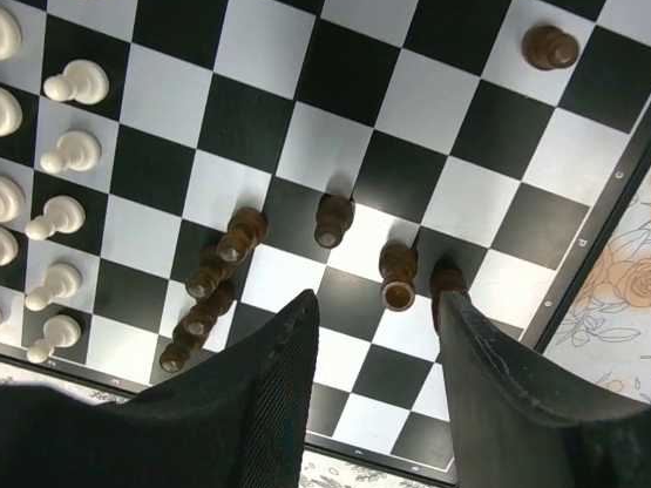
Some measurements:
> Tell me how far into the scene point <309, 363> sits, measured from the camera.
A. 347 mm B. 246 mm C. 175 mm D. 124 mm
D
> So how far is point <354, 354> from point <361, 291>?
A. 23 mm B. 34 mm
B
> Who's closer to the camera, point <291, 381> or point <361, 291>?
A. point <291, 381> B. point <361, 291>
A
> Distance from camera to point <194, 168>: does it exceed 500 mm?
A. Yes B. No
B
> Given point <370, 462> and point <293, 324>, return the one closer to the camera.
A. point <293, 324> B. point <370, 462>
A
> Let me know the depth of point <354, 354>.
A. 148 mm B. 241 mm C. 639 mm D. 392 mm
B
